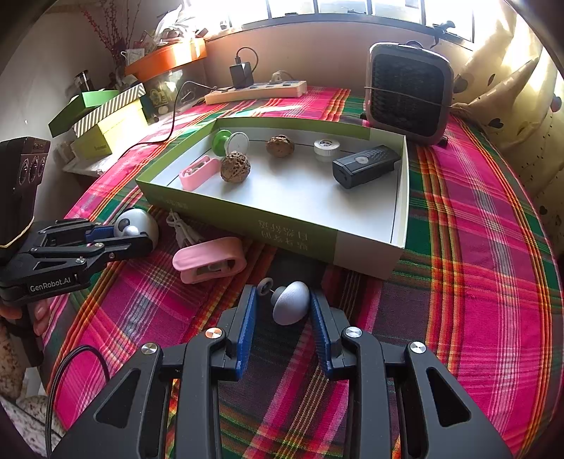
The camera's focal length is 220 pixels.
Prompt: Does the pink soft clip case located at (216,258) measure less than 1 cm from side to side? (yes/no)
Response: no

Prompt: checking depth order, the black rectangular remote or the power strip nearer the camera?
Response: the black rectangular remote

